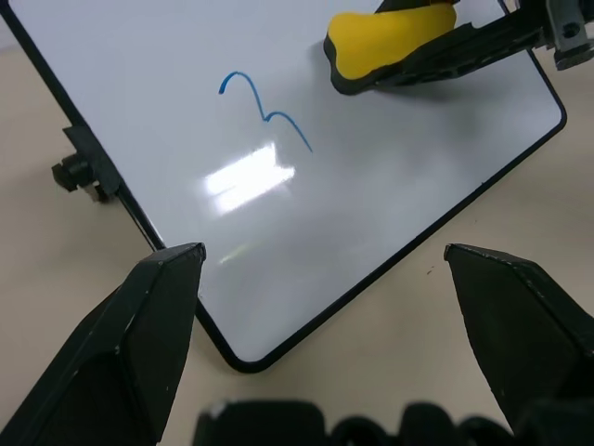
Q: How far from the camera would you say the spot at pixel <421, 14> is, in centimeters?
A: Roughly 19.0 cm
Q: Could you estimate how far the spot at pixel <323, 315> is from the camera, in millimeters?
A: Roughly 179 mm
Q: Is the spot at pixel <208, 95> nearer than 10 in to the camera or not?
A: Yes
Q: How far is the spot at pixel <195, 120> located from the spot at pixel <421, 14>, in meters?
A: Roughly 0.130 m
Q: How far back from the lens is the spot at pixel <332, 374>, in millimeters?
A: Roughly 169 mm
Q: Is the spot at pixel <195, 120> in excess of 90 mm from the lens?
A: Yes
